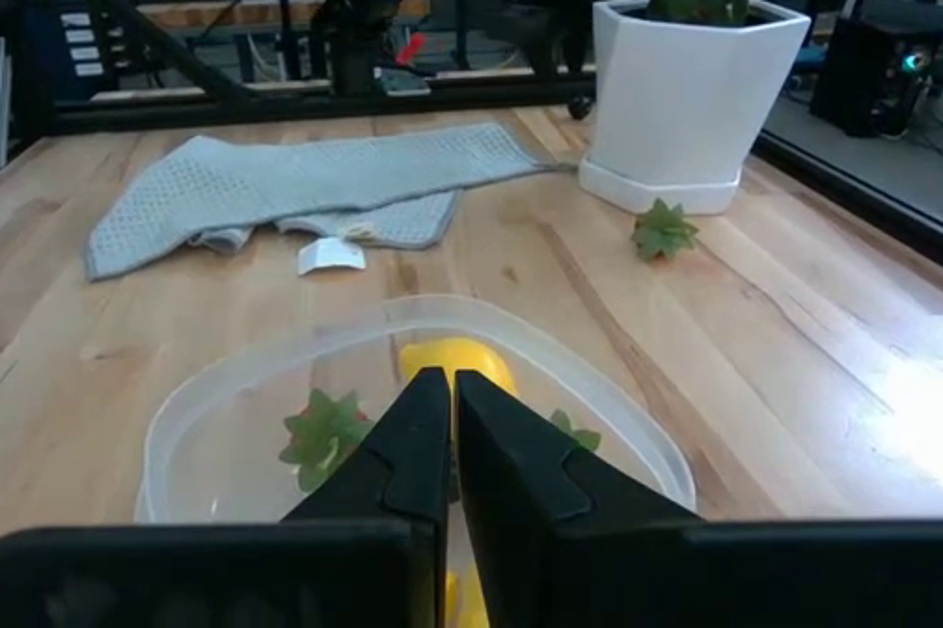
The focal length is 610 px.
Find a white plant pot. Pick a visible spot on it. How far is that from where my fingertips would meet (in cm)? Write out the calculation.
Where the fingertips would meet: pixel (466, 394), depth ≈ 10.9 cm
White plant pot: pixel (690, 77), depth ≈ 40.4 cm
Ahead = object depth − fingertip depth = 40.4 − 10.9 = 29.5 cm
Right of the fingertips ≈ 17.9 cm
Down from the fingertips ≈ -16.1 cm
Distance = √(ahead² + right² + down²) = √(29.5² + 17.9² + (-16.1)²) = 38.1 cm
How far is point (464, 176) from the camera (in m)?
0.532
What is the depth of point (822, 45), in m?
3.407
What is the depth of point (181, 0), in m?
1.693
